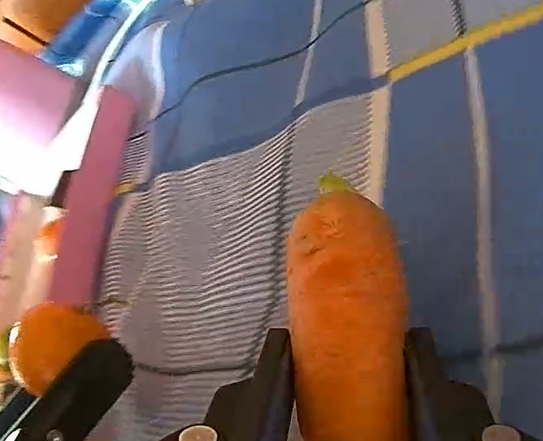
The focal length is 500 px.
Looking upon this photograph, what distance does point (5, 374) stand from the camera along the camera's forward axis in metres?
0.30

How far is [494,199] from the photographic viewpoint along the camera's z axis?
0.415 ft

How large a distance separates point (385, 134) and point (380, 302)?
0.257 feet

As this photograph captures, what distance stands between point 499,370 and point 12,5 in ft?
2.27

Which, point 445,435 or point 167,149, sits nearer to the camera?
point 445,435

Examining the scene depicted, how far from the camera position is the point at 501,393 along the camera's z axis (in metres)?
0.10

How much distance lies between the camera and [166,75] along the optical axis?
332 mm

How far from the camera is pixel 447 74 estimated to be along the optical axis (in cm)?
16.0

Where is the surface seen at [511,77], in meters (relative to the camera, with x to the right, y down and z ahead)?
(0.074, -0.045, 0.138)

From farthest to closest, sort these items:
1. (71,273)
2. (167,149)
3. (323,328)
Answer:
(167,149), (71,273), (323,328)

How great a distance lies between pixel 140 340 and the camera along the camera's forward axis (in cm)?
22.6

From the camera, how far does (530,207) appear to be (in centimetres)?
11.7

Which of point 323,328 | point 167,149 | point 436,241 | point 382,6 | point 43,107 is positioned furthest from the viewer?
point 43,107

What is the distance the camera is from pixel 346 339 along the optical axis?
0.11m

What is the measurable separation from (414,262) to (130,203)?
0.20 m

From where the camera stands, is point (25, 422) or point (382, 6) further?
point (382, 6)

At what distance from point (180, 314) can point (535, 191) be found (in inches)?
5.90

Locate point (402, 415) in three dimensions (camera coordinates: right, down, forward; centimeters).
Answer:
(2.7, 4.3, 10.0)

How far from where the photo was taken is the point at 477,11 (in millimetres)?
161

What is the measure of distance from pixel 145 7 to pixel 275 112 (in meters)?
0.33

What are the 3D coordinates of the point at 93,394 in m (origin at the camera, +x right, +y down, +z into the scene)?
(-0.056, 0.053, 0.142)

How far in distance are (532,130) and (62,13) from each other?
62.0cm
